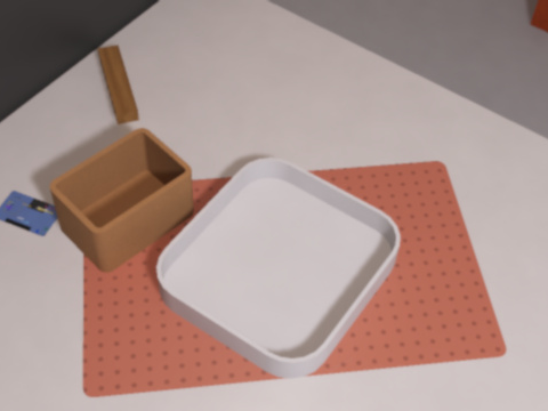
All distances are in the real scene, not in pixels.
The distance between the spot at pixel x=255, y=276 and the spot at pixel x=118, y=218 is 20.2 centimetres.
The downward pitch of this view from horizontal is 52 degrees.
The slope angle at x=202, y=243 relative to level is 1 degree.
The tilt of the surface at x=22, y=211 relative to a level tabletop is 0 degrees.
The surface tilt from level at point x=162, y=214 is 90 degrees.
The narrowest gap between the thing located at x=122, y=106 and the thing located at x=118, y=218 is 10.3 centimetres.
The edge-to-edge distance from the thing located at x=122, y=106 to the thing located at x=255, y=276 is 20.9 centimetres.
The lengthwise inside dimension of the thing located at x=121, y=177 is 14.9 centimetres.
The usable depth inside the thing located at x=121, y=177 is 8.3 centimetres.
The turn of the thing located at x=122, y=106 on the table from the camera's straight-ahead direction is 20 degrees.
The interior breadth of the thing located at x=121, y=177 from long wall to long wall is 9.9 centimetres.
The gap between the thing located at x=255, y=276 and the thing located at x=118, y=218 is 2.6 centimetres.
